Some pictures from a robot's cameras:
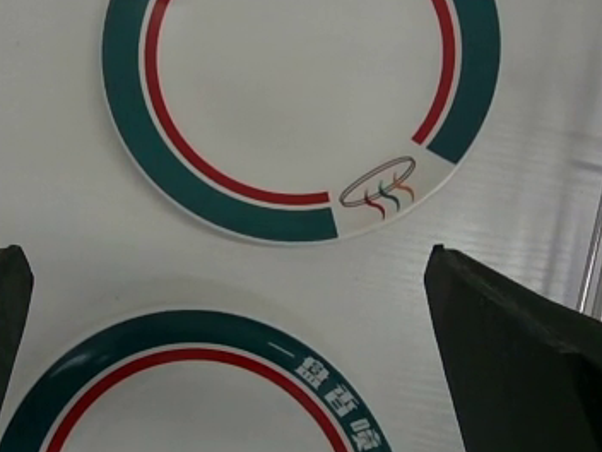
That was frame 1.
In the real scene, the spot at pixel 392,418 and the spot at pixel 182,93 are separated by 19.2 centimeters, point to point.
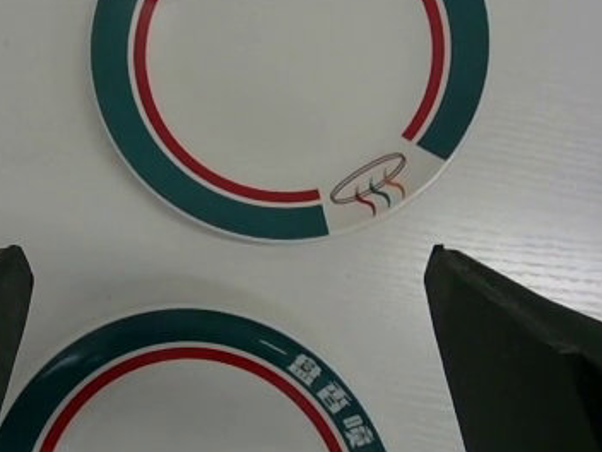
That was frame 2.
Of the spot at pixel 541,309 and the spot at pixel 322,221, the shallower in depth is the spot at pixel 541,309.
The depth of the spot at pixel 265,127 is 34.1 centimeters.
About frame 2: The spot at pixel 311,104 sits 34.1 centimeters from the camera.
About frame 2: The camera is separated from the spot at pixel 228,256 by 33.8 centimeters.
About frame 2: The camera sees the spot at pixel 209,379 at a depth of 32.7 centimeters.
